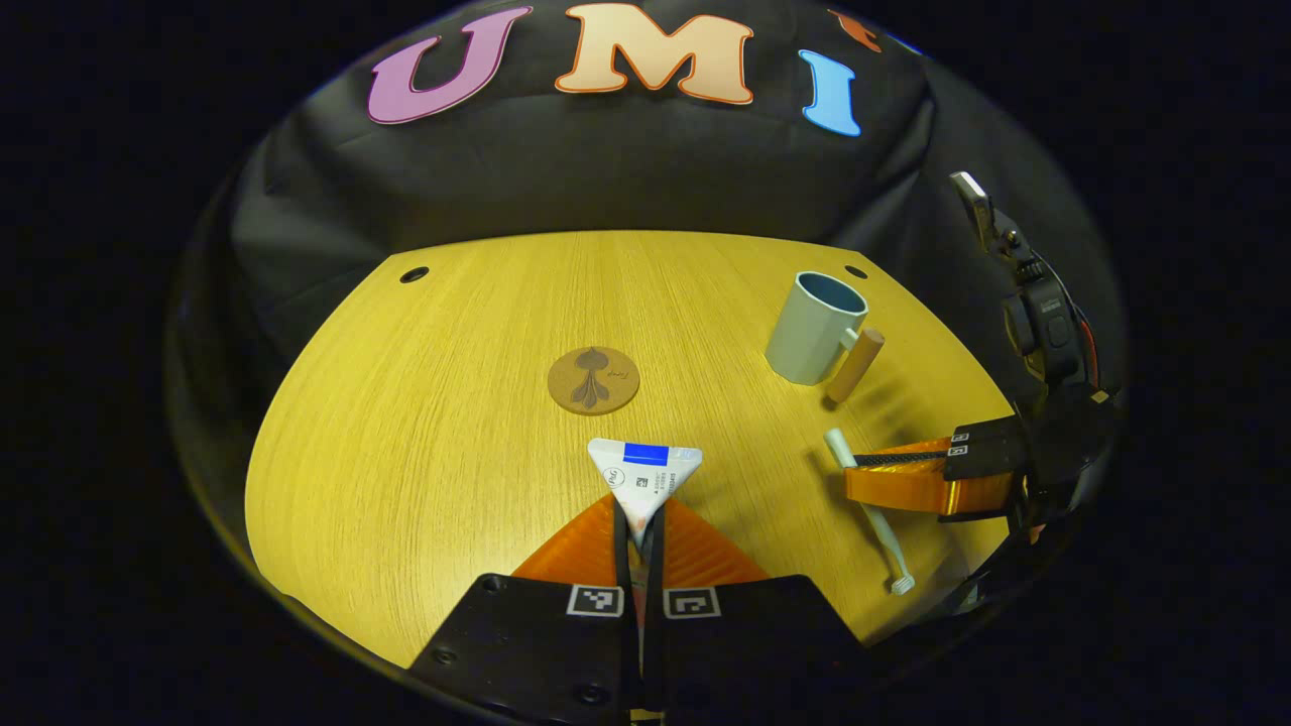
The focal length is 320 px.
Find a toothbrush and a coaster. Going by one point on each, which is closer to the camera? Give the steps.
Toothbrush: at (885, 532), depth ≈ 14.9 cm
Coaster: at (593, 379), depth ≈ 27.9 cm
Comparison: 14.9 < 27.9
Answer: toothbrush
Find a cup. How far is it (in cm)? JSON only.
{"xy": [822, 314], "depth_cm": 23.4}
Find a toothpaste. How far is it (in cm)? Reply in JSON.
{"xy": [642, 470], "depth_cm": 13.9}
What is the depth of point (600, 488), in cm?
20.8
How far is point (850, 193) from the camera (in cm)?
53.8
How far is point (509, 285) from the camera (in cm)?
39.6
